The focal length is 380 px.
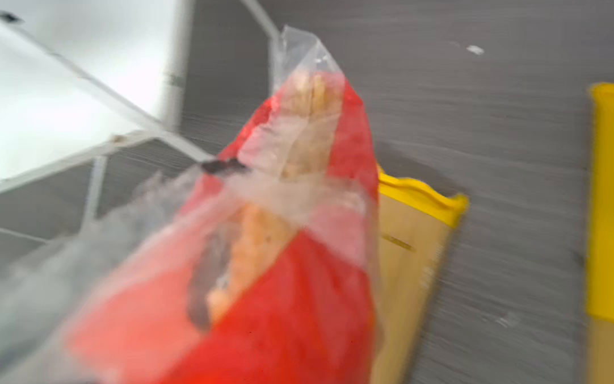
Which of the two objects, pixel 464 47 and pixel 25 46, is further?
pixel 464 47

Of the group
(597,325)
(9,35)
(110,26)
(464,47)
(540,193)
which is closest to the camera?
(9,35)

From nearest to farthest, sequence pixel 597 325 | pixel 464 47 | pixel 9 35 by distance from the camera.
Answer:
1. pixel 9 35
2. pixel 597 325
3. pixel 464 47

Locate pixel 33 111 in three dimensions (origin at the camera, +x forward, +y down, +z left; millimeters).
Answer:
(326, -67, 239)

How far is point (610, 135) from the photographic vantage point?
10.08 inches

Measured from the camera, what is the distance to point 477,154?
1.019 feet

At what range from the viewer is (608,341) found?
235 mm

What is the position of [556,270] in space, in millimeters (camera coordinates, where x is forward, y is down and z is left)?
(267, 48, -169)

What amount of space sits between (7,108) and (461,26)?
437 millimetres

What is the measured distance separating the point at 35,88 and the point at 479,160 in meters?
0.396

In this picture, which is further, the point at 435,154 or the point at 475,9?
the point at 475,9

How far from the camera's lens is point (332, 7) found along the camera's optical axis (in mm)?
433

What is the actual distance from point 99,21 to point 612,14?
0.434 meters

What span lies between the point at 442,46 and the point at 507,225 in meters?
0.166

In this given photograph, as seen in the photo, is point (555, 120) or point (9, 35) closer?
point (9, 35)

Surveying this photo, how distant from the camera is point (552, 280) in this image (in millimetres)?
267

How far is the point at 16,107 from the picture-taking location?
0.344 meters

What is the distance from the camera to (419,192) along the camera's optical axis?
296 mm

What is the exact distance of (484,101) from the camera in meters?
0.321

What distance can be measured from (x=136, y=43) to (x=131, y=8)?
46 millimetres

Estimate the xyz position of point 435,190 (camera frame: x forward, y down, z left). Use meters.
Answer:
(0.296, -0.002, -0.099)

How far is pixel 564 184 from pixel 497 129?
2.43 inches

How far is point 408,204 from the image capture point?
0.293m
